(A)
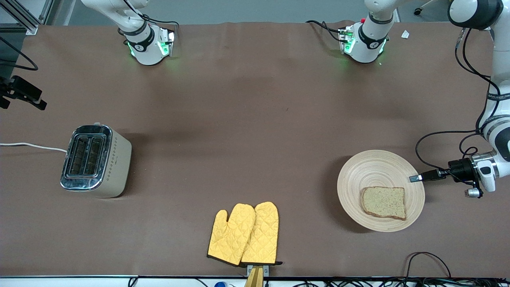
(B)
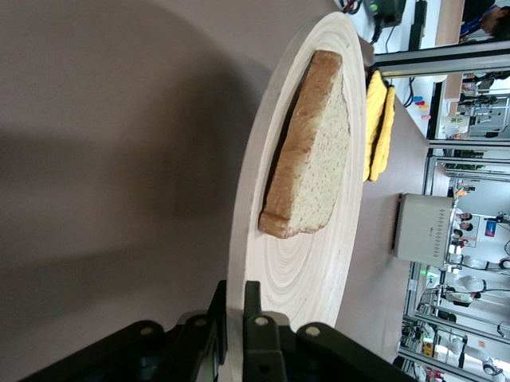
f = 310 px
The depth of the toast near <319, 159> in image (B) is 204 mm.
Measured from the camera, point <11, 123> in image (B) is 158 mm away.
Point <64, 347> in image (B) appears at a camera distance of 194 mm.
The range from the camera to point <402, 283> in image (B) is 1520 mm.
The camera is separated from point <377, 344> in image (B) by 1137 mm.
